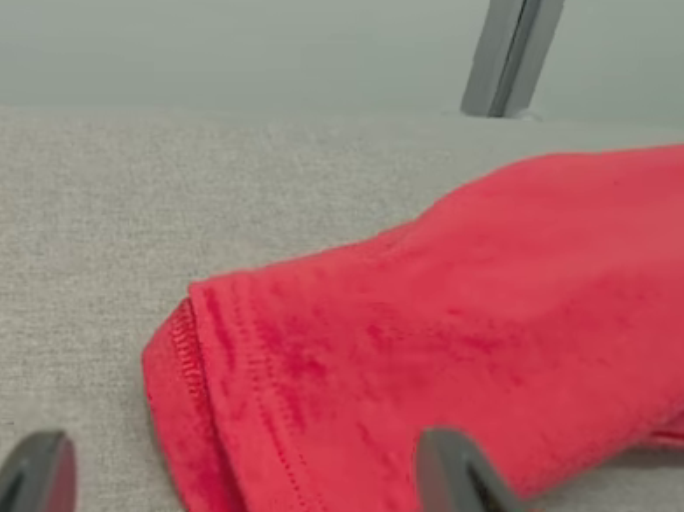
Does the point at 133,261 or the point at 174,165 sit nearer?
the point at 133,261

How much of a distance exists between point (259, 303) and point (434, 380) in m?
0.05

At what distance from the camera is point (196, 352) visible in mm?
216

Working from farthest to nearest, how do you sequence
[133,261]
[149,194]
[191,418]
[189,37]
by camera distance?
[189,37] → [149,194] → [133,261] → [191,418]

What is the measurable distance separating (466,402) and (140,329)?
0.10 meters

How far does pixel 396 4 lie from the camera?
0.70 meters

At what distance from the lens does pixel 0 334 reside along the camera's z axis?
245 millimetres

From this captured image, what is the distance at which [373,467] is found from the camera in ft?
0.63

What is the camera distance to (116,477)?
20.5 centimetres

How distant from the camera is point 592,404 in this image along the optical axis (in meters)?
0.21

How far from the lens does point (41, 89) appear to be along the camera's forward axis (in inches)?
26.24

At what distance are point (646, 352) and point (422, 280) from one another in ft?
0.19

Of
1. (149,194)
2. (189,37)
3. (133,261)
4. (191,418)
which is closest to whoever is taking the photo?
(191,418)

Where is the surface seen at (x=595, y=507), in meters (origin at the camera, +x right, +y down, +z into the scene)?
(0.066, 0.065, 0.222)

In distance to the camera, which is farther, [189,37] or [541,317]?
[189,37]

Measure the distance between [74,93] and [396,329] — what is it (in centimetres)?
53.0

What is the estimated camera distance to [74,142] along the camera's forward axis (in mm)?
365

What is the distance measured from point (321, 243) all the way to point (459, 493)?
221 millimetres

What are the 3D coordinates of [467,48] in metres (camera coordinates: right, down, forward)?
(0.099, -0.164, 0.730)

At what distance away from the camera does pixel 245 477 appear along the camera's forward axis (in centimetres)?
18.7

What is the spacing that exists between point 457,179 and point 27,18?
408mm

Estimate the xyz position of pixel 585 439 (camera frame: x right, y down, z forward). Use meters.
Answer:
(0.057, 0.043, 0.203)
